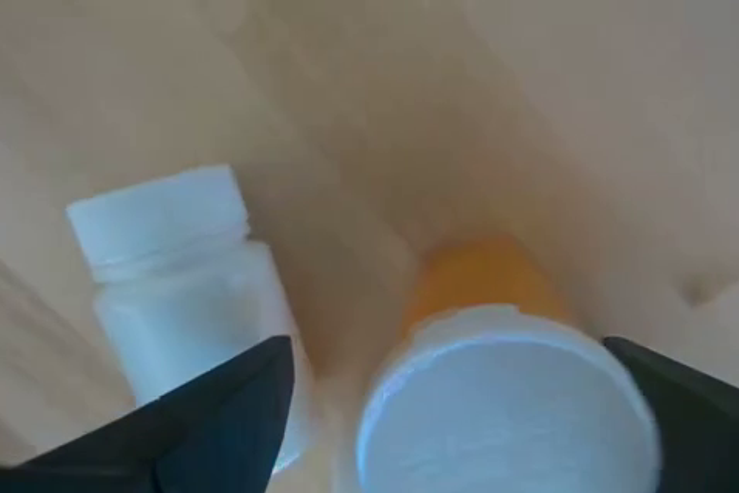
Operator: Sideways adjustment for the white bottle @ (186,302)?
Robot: Left by 6 centimetres
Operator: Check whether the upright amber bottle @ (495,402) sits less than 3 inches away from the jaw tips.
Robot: Yes
